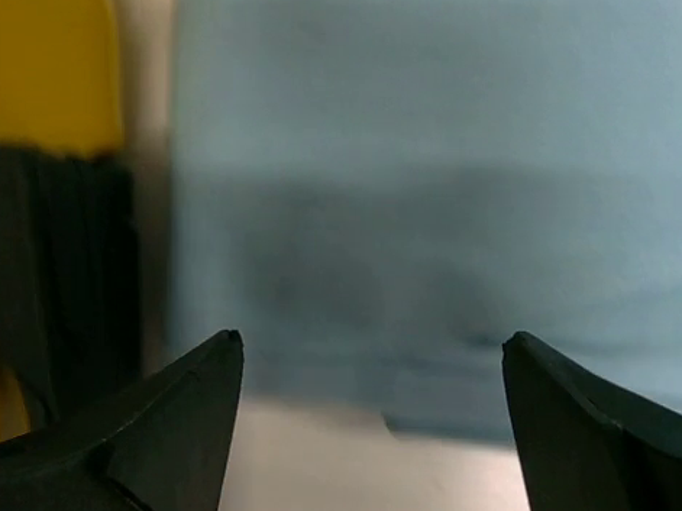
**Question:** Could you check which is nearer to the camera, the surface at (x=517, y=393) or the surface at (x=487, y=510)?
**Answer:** I'd say the surface at (x=517, y=393).

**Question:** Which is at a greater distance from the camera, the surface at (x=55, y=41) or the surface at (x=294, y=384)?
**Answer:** The surface at (x=294, y=384) is farther.

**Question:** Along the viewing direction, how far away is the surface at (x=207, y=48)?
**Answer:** Approximately 19.4 centimeters.

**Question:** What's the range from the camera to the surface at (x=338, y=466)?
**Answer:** 21.5 centimeters.

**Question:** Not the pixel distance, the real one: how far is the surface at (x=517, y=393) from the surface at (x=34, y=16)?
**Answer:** That's roughly 15.1 centimeters.

